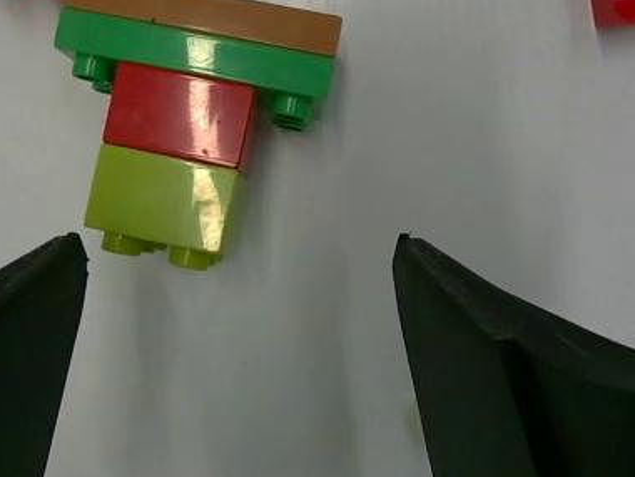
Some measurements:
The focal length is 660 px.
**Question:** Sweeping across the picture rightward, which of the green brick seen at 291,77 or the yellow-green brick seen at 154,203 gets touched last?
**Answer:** the green brick

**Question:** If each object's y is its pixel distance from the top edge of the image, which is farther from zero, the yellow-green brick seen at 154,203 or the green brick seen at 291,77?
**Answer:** the yellow-green brick

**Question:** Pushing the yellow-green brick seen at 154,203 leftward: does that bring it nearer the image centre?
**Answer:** no

